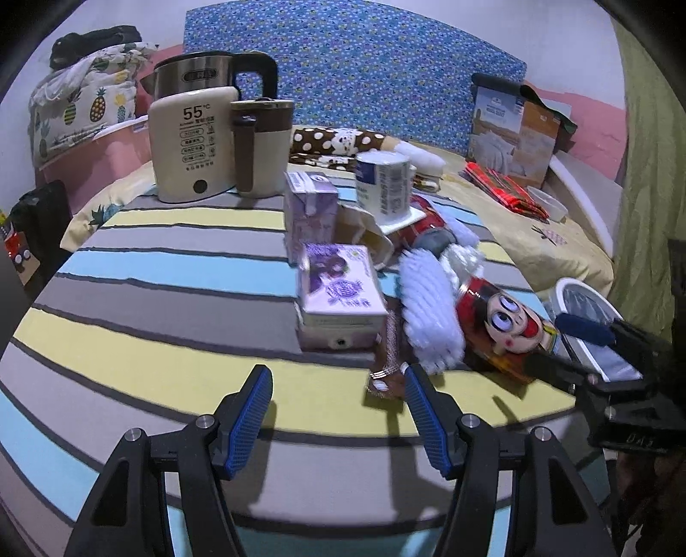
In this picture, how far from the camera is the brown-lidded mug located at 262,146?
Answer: About 27.2 cm from the camera.
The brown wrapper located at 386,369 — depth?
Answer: 14.9 cm from the camera.
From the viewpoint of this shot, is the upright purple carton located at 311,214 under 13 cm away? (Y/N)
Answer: N
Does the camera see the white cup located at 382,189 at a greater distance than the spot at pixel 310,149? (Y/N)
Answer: N
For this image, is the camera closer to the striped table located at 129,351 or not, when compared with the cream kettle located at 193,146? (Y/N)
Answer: Y
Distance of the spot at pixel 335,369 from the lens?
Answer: Roughly 16.0 cm from the viewpoint.
